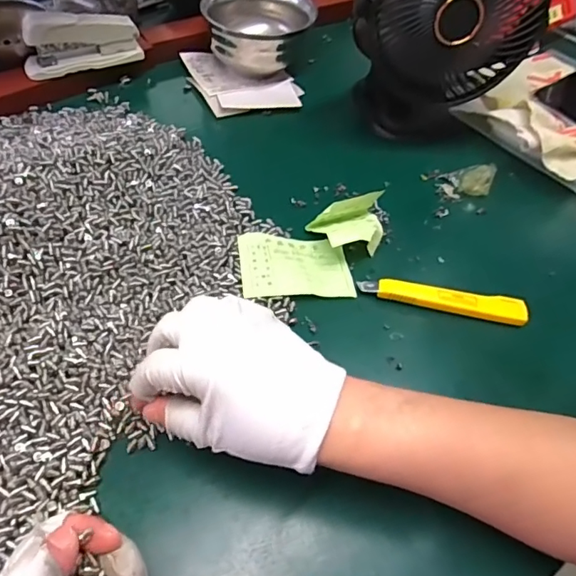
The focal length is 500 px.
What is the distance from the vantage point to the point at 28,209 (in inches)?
15.09

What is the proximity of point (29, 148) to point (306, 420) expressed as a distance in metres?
0.347

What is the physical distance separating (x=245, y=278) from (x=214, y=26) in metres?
0.319

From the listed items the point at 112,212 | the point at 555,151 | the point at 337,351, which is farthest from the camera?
the point at 555,151

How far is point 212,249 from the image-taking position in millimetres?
422

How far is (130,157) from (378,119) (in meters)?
0.260

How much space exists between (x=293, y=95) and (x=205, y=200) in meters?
0.201

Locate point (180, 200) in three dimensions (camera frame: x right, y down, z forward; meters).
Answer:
(-0.099, -0.079, 0.450)

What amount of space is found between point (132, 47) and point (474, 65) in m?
0.351

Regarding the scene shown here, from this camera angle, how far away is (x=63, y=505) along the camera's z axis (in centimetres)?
28.1

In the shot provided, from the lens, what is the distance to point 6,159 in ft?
1.346

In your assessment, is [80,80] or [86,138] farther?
[80,80]

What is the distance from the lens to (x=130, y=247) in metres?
0.400

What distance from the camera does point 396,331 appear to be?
1.309 feet

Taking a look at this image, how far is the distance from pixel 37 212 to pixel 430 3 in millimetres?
387

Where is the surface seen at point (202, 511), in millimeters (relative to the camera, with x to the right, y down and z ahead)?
(-53, 137, 297)

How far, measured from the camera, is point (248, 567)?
0.281 metres

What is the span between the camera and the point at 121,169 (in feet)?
1.475

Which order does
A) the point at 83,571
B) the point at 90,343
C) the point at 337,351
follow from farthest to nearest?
the point at 337,351 > the point at 90,343 > the point at 83,571

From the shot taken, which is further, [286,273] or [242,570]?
[286,273]

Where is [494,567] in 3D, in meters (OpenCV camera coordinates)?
(0.116, 0.159, 0.295)

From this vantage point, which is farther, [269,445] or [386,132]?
[386,132]

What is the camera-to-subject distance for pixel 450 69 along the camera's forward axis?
0.519 m
